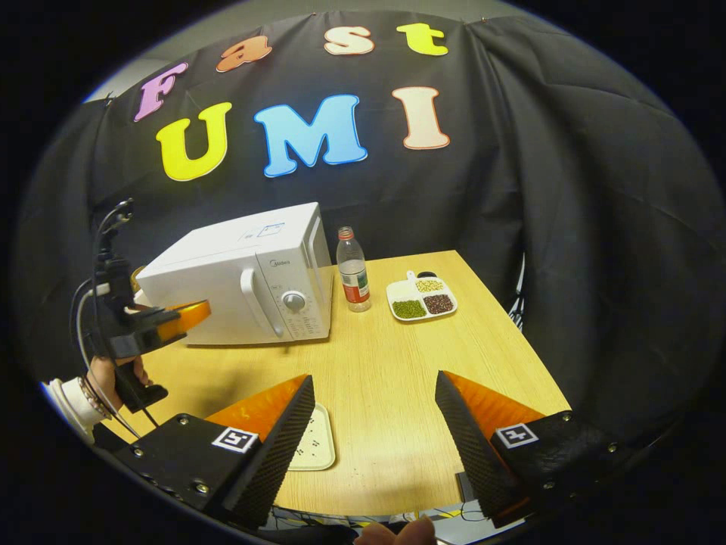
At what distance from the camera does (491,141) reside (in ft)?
2.052

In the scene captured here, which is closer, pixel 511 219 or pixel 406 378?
pixel 406 378

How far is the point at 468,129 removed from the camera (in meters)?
0.628

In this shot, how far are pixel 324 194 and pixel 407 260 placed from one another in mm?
359

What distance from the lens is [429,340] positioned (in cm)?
45.3

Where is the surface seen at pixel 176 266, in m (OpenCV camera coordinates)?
(-0.379, -0.016, 0.383)

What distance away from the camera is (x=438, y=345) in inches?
17.16

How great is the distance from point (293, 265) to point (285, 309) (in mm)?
107

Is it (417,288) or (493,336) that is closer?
(493,336)

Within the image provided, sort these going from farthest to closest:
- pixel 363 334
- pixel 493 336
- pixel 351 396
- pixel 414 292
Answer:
pixel 414 292 > pixel 363 334 > pixel 493 336 > pixel 351 396

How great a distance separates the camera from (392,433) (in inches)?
11.27

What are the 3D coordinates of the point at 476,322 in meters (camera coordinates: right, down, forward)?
(0.245, 0.120, 0.470)

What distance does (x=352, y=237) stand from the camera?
49.3 cm

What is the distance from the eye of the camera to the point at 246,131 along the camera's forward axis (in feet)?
1.976

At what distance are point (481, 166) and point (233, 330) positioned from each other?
900 millimetres

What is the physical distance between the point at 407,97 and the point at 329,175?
417 mm

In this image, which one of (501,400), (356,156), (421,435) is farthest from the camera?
(356,156)

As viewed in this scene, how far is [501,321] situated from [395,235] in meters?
0.477

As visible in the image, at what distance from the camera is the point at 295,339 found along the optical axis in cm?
48.1

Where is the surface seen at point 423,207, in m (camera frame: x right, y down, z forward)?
(0.198, -0.248, 0.760)

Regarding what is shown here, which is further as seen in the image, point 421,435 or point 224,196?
point 224,196

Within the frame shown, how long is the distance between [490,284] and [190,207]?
116.2 centimetres

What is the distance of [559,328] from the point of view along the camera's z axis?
55.3 centimetres
